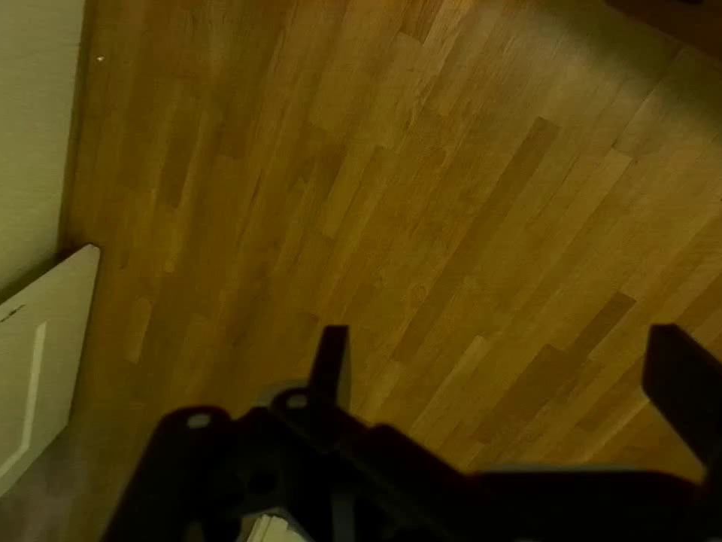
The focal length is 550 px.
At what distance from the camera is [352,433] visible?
10.4cm

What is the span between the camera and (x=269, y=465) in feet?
0.374

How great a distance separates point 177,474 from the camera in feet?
0.314

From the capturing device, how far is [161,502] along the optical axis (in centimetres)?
8.9

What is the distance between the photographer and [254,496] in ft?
0.379

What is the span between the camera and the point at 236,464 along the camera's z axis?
0.111 m

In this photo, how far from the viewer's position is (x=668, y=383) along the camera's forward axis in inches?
5.66

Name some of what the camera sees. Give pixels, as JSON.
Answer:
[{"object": "door", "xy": [10, 392]}]
